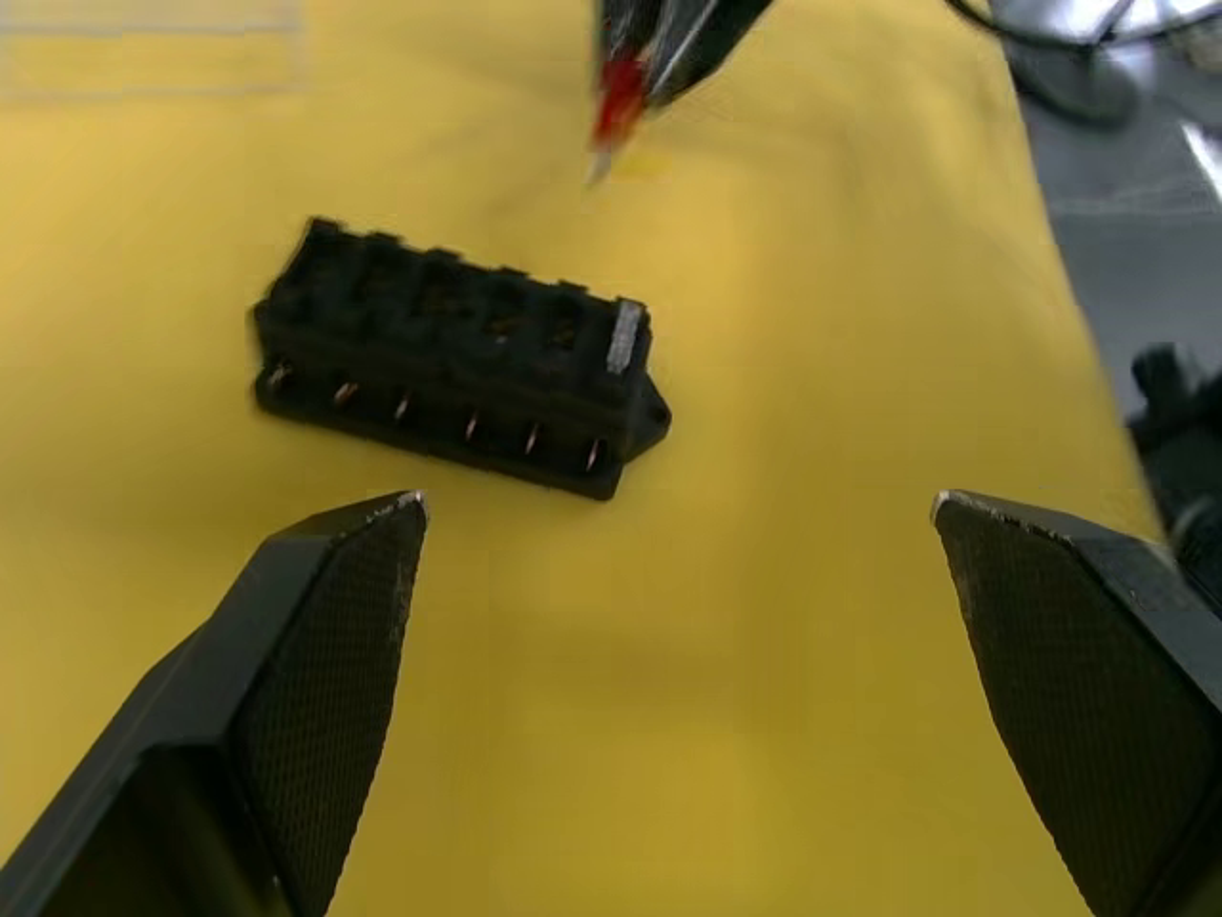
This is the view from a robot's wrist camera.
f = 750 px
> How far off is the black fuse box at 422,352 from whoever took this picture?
16.5 centimeters.
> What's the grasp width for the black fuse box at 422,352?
4.5 centimeters wide.
